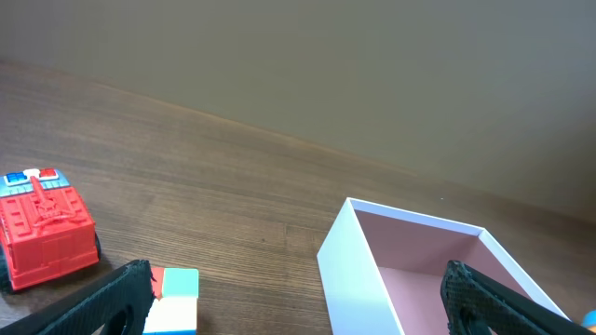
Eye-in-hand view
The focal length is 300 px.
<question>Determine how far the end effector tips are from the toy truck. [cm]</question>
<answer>19.5</answer>
